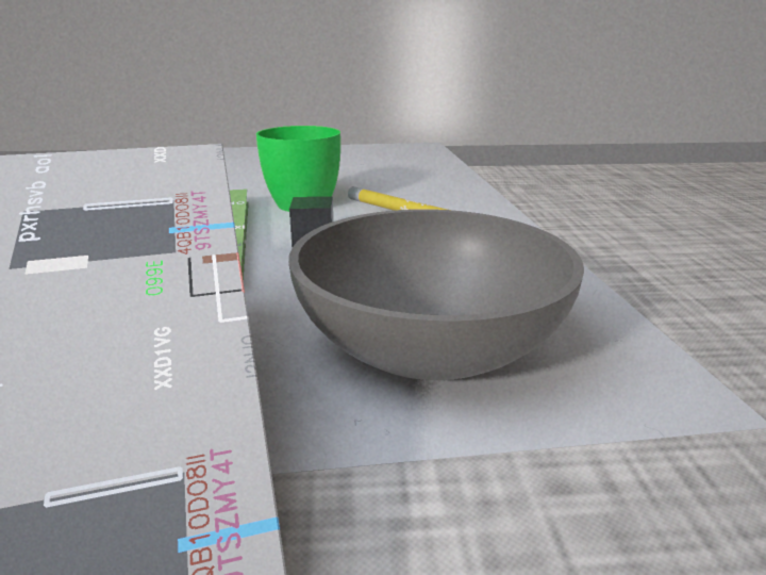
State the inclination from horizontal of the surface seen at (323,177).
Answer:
Around 79°
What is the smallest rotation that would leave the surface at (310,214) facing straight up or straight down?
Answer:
Around 89°
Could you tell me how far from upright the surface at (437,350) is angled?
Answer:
Around 18°
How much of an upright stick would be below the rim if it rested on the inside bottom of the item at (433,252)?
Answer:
Around 4.5 centimetres
